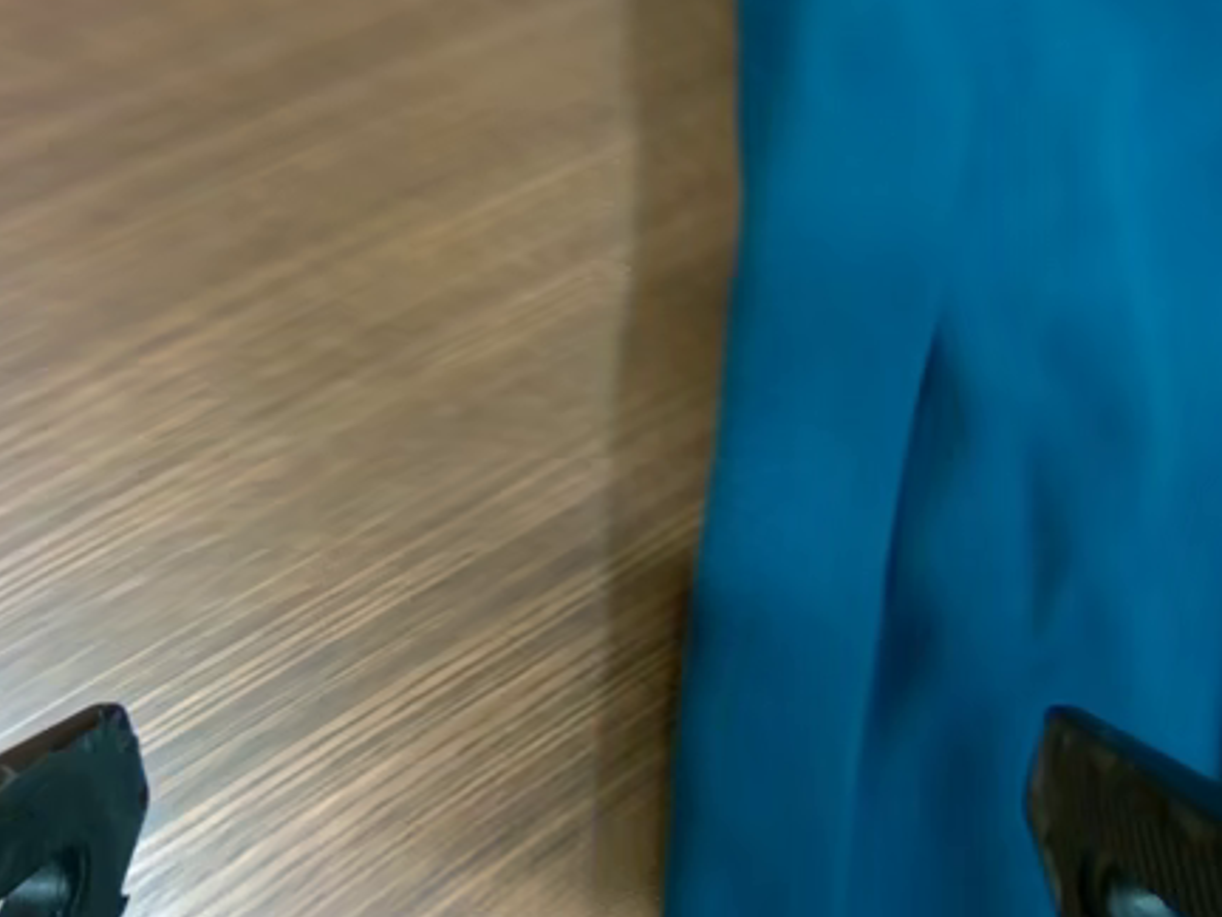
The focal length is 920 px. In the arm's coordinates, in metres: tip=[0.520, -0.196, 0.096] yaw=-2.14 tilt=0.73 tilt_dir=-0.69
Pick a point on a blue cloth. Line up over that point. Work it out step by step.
Blue cloth: pixel (1104, 479)
Spot straight below the gripper: (529, 712)
Offset right in the picture ≈ 0.140 m
Offset up in the picture ≈ 0.056 m
Picture right, in the arm's axes = (cos(yaw), sin(yaw)) = (cos(-2.14), sin(-2.14)) = (-0.539, -0.842)
Picture up, in the arm's axes = (-sin(yaw), cos(yaw)) = (0.842, -0.539)
Move = offset right · picture right + offset up · picture up = 0.140 · (-0.539, -0.842) + 0.056 · (0.842, -0.539) = (-0.028, -0.148) m
Target = tip + move = (0.520, -0.196) + (-0.028, -0.148) = (0.492, -0.344) m
Length of the move = √((-0.028)² + (-0.148)²) = 0.151 m
Lined up before the move (within 0.02 m)? 0.151 ≥ 0.02, so no
